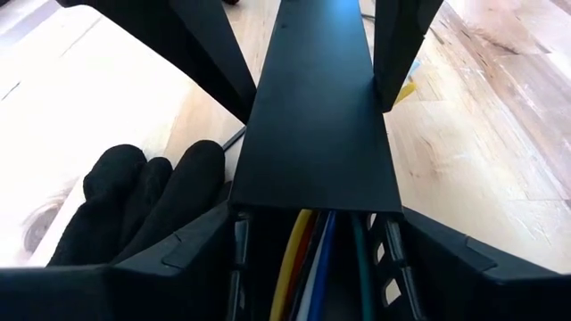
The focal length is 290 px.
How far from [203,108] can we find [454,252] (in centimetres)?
17.0

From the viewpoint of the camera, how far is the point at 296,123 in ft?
0.336

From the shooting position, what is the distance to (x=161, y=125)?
186 mm

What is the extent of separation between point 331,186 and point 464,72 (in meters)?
0.173

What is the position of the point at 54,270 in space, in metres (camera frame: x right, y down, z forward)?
(-0.028, 0.013, 0.035)

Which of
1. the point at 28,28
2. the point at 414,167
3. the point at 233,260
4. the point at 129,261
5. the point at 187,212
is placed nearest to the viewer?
the point at 129,261

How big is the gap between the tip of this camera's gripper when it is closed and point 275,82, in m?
0.055

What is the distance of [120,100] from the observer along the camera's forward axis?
207 mm

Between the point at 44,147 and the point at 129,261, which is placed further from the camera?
the point at 44,147

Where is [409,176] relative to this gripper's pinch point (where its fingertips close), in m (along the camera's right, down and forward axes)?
(0.052, -0.013, 0.038)

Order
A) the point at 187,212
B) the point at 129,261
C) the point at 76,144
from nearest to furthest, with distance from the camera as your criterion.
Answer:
the point at 129,261
the point at 187,212
the point at 76,144

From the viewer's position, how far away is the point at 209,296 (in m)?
0.072

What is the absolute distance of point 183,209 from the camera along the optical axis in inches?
4.86

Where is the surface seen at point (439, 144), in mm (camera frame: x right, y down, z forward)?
(84, -11, 159)

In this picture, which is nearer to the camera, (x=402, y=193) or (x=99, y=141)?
(x=402, y=193)

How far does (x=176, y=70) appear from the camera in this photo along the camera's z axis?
0.746 ft

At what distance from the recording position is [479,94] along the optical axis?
18.4cm

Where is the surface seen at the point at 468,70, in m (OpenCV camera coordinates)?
(0.127, -0.066, 0.201)

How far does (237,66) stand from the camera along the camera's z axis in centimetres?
11.2

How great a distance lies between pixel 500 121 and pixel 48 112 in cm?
29.7

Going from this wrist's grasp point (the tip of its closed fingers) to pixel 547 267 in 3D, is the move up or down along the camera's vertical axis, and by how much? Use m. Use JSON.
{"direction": "down", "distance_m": 0.022}

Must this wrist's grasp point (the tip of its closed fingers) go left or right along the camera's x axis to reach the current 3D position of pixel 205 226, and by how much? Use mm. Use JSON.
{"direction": "left", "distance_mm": 33}

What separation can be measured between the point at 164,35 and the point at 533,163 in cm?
17.8

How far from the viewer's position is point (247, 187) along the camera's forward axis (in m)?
0.087

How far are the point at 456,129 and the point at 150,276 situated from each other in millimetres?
173

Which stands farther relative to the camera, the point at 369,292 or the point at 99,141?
the point at 99,141

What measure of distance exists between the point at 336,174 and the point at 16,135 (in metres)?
0.219
